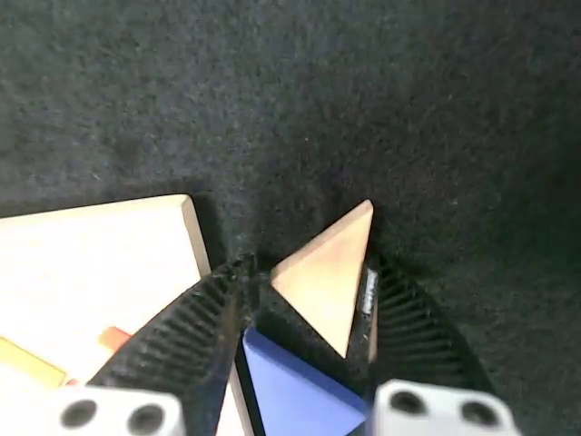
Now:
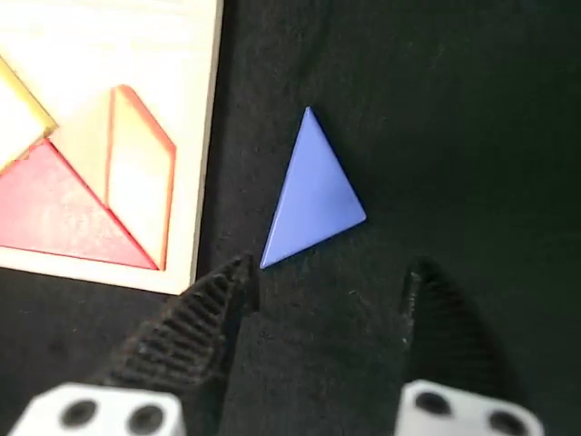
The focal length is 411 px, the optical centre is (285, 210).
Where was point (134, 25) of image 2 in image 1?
[105, 264]
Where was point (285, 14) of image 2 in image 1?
[280, 201]
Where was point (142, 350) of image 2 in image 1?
on the gripper
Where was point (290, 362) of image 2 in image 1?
out of view
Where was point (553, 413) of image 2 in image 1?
out of view
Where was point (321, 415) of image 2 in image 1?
out of view
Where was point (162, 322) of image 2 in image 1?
on the gripper
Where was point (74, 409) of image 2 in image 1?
on the gripper
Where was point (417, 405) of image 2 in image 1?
on the gripper
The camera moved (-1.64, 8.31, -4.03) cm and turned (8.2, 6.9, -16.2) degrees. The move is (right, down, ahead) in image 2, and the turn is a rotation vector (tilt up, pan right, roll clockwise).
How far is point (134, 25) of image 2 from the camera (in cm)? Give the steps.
Match in image 1: (105, 264)
Lens distortion: small
Without the rotation = (105, 264) rotated by (-8.2, -6.9, 16.2) degrees = (21, 265)
Shift in y = 265 - 25 = 240 px
Pixels from centre = 265 - 210 = 55 px
Depth = (focal length × move down - pixels from centre × move ahead) / shift = (411 × 8.31 - 55 × (-4.03)) / 240 = (3415.41 - (-221.65)) / 240 = 3637.06 / 240 = 15.2 cm
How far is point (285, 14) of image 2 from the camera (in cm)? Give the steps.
Match in image 1: (280, 201)
Lens distortion: small
Without the rotation = (280, 201) rotated by (-8.2, -6.9, 16.2) degrees = (225, 251)
Shift in y = 251 - 14 = 237 px
Pixels from centre = 251 - 210 = 41 px
Depth = (focal length × move down - pixels from centre × move ahead) / shift = (411 × 8.31 - 41 × (-4.03)) / 237 = (3415.41 - (-165.23)) / 237 = 3580.64 / 237 = 15.1 cm
